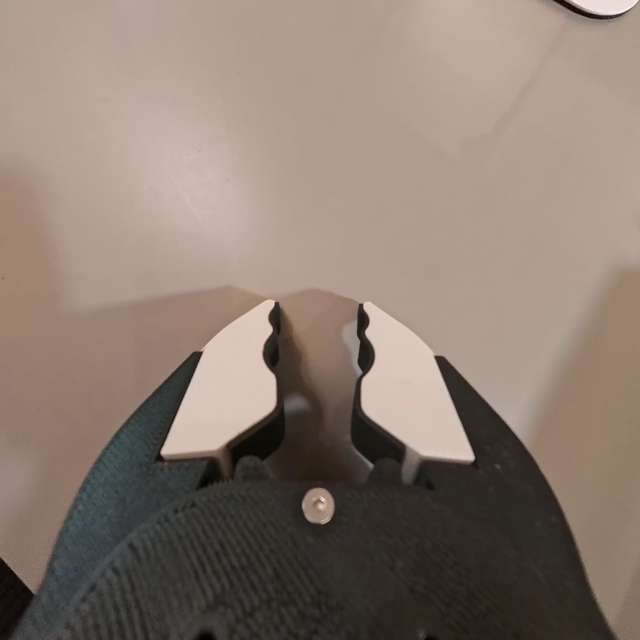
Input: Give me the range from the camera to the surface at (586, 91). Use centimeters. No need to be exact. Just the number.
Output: 18
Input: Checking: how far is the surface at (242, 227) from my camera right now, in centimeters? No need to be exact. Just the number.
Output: 16
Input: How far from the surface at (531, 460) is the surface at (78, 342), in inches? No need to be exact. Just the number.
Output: 8
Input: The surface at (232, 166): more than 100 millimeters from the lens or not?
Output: Yes
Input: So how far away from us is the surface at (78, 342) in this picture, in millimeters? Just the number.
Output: 143
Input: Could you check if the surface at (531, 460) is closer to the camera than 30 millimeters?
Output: No
